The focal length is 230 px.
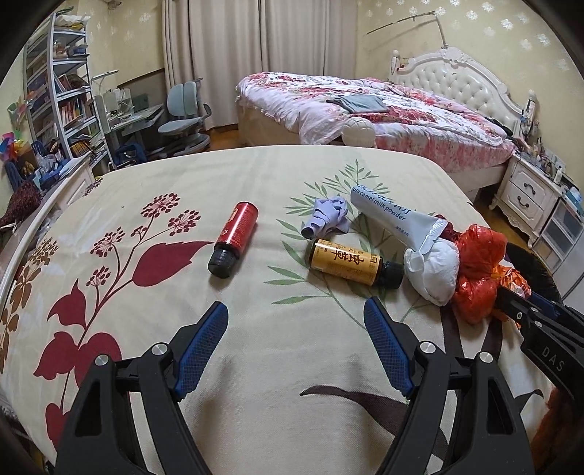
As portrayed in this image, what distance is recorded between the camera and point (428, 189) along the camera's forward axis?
0.27 m

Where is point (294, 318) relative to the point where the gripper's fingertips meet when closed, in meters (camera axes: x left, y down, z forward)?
(-0.001, 0.014, 0.016)

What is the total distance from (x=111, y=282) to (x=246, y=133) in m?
1.94

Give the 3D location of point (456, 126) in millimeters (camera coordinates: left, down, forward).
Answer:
(-780, -572, 749)

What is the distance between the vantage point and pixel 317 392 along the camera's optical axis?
0.361ft

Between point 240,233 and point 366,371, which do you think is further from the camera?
point 240,233

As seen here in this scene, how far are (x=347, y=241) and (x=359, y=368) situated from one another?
0.11 m

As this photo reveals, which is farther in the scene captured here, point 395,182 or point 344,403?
point 395,182

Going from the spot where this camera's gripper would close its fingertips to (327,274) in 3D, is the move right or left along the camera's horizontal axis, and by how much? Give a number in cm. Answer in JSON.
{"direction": "right", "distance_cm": 2.7}

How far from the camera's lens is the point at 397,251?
0.615 feet

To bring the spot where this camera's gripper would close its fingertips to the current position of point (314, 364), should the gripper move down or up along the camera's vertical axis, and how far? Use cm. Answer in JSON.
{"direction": "down", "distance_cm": 3.8}

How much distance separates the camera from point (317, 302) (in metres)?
0.15

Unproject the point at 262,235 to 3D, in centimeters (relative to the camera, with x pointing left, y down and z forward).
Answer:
(2.8, -0.9, 20.4)

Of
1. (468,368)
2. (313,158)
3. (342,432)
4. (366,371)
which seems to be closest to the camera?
(468,368)

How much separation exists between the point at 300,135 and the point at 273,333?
0.62 m

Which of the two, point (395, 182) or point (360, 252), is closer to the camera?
point (360, 252)

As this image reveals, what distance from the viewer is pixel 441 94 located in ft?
5.17

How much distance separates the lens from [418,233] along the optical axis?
157mm

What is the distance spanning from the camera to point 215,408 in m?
0.10

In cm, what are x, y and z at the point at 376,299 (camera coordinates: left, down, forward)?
(-4.2, 2.8, 10.8)

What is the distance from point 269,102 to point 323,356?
1.10 meters

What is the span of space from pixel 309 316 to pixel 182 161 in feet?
1.17

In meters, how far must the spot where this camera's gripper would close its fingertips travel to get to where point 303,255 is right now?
0.06

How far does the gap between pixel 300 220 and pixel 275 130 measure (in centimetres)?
83.4

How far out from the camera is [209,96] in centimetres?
207.9

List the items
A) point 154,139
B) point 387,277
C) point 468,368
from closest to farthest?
point 468,368, point 387,277, point 154,139

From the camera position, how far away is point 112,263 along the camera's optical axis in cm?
18.1
